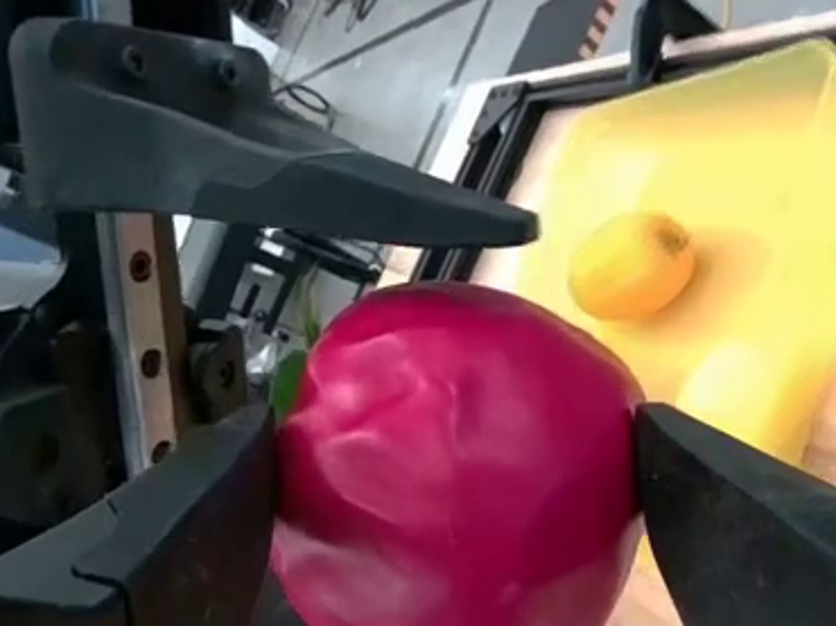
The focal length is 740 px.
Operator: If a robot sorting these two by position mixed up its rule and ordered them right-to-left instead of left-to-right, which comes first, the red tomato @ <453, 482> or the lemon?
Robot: the lemon
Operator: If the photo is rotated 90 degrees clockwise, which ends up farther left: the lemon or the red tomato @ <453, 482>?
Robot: the red tomato
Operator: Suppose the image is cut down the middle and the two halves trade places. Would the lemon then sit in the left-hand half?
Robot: yes
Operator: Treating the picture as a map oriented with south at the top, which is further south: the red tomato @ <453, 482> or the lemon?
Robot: the lemon
